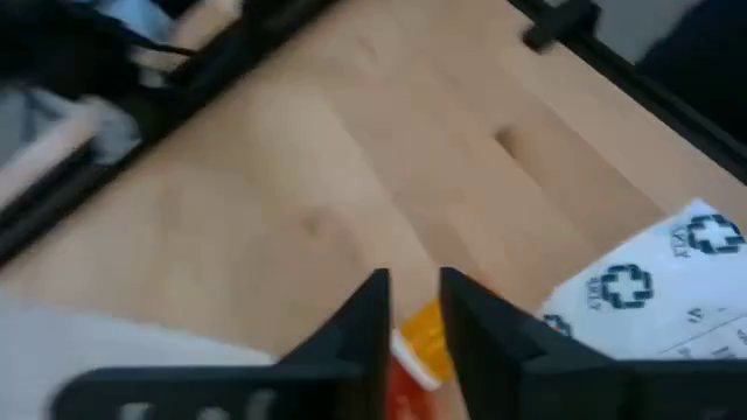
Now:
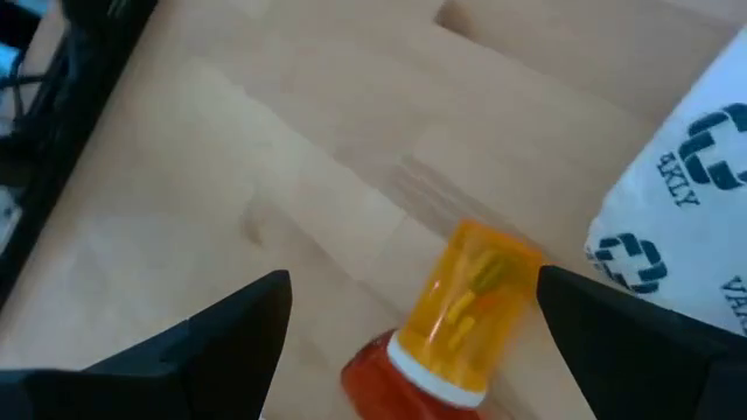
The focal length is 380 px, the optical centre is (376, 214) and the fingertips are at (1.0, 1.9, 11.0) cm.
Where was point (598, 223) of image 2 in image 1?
[546, 305]
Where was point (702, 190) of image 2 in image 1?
[604, 304]
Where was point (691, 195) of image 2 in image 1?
[599, 305]
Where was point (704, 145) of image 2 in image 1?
[613, 280]
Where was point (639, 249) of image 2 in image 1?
[563, 326]
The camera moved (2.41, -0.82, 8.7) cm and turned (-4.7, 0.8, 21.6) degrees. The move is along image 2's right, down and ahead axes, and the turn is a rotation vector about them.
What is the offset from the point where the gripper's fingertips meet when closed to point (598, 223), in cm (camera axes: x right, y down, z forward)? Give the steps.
In image 1: (546, 305)
Lens distortion: small
With the camera's turn undone = (546, 305) rotated by (4.7, -0.8, -21.6) degrees = (554, 206)
Shift in x = 554 − 598 = -44 px
Pixels from centre = 554 − 376 = 178 px
Depth = (focal length × move right − pixels from centre × move ahead) / shift = (380 × 2.41 − 178 × 8.7) / (-44) = (915.8 − 1548.6) / (-44) = -632.8 / (-44) = 14.4 cm
Right of the camera = (x − centre x) × depth / focal length = (598 − 376) × 14.4 / 380 = 8.4 cm
Down from the camera = (y − centre y) × depth / focal length = (223 − 214) × 14.4 / 380 = 0.3 cm
Offset = (right, down, depth) − fingertips = (8.4, 0.3, 14.4) − (1.0, 1.9, 11.0) = (7.4, -1.6, 3.4) cm
Would closing now pinch that exact spot? no
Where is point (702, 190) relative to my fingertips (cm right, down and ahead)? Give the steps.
In image 1: (604, 304)
Lens distortion: small
With the camera's turn undone = (604, 304) rotated by (4.7, -0.8, -21.6) degrees = (607, 184)
Shift in x = 607 − 702 = -95 px
Pixels from centre = 607 − 376 = 231 px
Depth = (focal length × move right − pixels from centre × move ahead) / shift = (380 × 2.41 − 231 × 8.7) / (-95) = (915.8 − 2009.7) / (-95) = -1093.9 / (-95) = 11.5 cm
Right of the camera = (x − centre x) × depth / focal length = (702 − 376) × 11.5 / 380 = 9.9 cm
Down from the camera = (y − centre y) × depth / focal length = (190 − 214) × 11.5 / 380 = -0.7 cm
Offset = (right, down, depth) − fingertips = (9.9, -0.7, 11.5) − (1.0, 1.9, 11.0) = (8.9, -2.6, 0.5) cm
Would closing now pinch that exact spot? no
